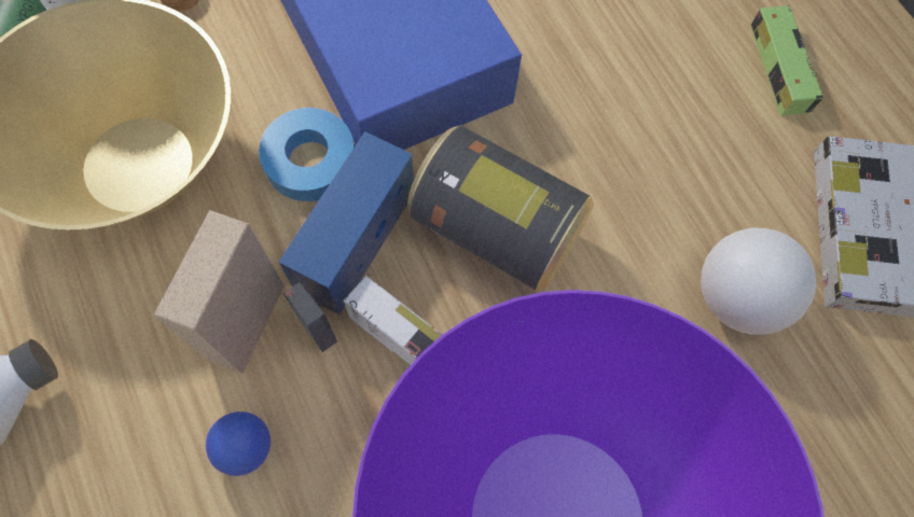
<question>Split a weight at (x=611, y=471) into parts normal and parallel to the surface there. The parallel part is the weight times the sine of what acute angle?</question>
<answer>0°.</answer>
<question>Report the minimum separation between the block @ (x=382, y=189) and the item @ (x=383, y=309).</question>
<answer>7 mm.</answer>
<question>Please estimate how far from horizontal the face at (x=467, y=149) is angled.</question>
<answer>15°.</answer>
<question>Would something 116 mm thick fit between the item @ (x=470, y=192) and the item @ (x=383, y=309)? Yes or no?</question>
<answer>No.</answer>
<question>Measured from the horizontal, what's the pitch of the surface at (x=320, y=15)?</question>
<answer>0°.</answer>
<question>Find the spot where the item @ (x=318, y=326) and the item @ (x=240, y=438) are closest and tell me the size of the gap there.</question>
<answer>59 mm.</answer>
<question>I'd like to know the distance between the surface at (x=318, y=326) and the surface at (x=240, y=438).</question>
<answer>82 mm.</answer>
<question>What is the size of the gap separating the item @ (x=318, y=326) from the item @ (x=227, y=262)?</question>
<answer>21 mm.</answer>
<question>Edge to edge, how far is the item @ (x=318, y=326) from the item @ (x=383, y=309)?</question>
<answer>16 mm.</answer>
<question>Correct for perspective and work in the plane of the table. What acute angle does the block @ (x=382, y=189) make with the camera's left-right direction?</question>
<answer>62°.</answer>
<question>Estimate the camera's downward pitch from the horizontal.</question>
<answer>69°.</answer>
